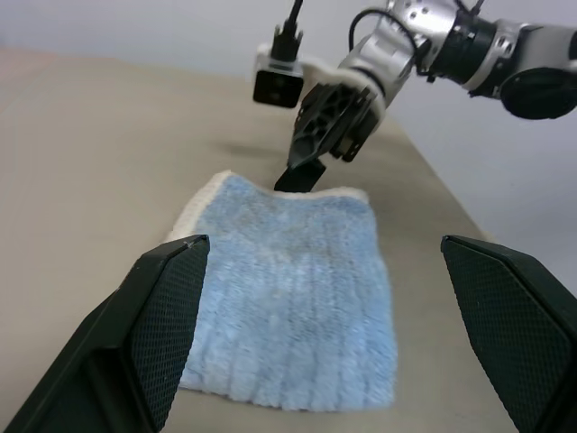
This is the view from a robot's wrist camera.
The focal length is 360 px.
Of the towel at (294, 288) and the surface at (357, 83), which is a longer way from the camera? surface at (357, 83)
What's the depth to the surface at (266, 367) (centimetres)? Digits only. 16.2
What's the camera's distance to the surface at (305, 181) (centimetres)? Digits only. 28.9
